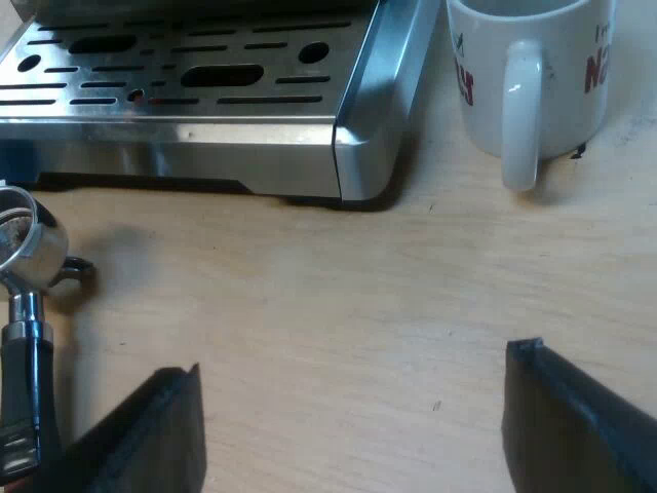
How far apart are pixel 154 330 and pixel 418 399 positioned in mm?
157

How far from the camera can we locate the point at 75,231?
421 mm

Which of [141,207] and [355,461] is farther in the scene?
[141,207]

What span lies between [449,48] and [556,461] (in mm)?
377

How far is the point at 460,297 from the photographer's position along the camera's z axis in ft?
1.044

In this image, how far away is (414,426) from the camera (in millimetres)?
287

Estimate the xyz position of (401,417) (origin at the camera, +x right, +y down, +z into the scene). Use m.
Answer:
(0.030, 0.074, 0.290)

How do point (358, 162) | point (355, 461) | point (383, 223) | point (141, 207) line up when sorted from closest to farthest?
point (355, 461) → point (358, 162) → point (383, 223) → point (141, 207)

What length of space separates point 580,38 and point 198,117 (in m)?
0.206

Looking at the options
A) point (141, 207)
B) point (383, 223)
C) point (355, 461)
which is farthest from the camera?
point (141, 207)

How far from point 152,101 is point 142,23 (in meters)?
0.090

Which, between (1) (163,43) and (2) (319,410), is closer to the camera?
(2) (319,410)

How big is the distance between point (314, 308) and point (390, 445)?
0.282 ft

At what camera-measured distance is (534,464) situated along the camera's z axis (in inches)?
4.06

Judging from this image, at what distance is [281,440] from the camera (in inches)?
11.79

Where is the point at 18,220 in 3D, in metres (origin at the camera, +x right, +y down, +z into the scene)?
(-0.186, -0.022, 0.369)

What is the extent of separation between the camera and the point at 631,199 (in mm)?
325

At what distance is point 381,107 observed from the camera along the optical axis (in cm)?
34.0

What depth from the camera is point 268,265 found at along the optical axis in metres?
0.362

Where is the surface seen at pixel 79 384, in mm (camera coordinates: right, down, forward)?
(-142, 70, 349)

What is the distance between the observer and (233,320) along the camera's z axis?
0.347 metres

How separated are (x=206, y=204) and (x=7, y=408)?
0.162 m

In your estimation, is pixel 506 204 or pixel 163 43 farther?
pixel 163 43
